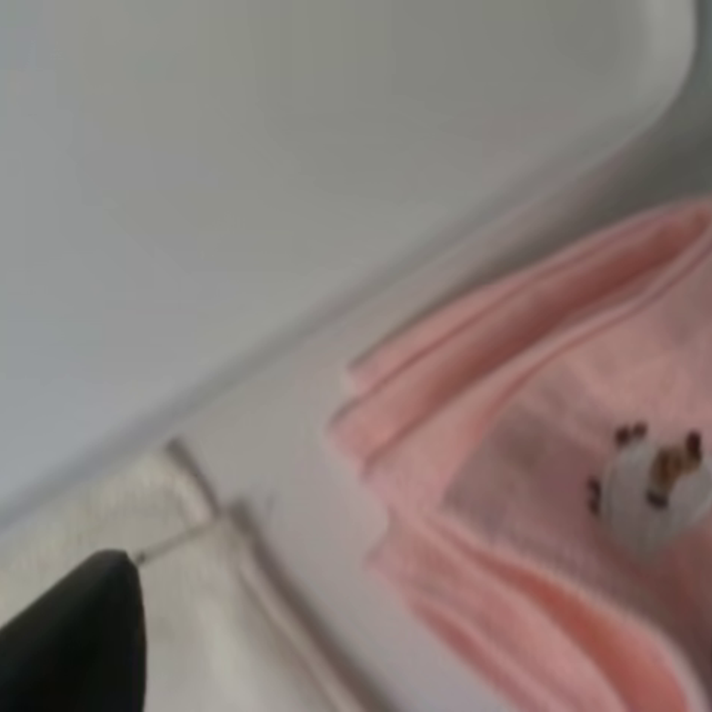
Does the extended centerline of the gripper come within 3 centimetres of the tray near 285,165? (Y/N)
N
Where is the pink towel near 580,402 left-right relative to the gripper fingers, and how far? Spell it out.
right by five centimetres
Which side would I find the cream towel near 196,595 on relative to my fingers, left or right?
left
With 6 centimetres more along my pointing direction, would I still be short of the pink towel near 580,402? (Y/N)
Y
What's the along-axis gap between the gripper tips and the cream towel near 196,595? Spell it out.
nine centimetres
Based on the hand-eye camera, up or down to aim at the cream towel near 196,595?
down
